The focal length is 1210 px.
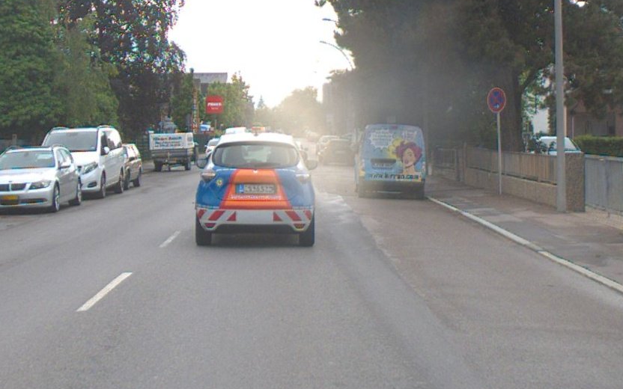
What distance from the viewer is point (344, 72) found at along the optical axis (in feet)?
236

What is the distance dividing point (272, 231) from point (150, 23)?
50.3m

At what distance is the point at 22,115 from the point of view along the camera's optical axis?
4153 cm

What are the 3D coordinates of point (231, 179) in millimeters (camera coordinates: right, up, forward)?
(-1066, 192, 16112)

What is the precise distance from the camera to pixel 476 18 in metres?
34.3

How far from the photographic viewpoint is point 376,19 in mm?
34345

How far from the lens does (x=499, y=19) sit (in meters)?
36.7

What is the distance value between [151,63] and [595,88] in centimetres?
3373

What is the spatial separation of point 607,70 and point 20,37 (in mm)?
20425

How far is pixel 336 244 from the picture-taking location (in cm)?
1697

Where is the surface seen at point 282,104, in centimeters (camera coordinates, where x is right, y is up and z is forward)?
(-39, 116, 1631)

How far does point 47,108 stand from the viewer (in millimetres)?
41868

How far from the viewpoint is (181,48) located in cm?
6827

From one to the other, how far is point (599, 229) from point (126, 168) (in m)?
19.5

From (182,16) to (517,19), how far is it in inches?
1344

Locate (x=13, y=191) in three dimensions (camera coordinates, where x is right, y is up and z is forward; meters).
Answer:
(-6.40, 0.07, 25.90)

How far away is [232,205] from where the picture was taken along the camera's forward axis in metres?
16.3

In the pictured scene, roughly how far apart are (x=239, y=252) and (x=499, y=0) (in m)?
26.8
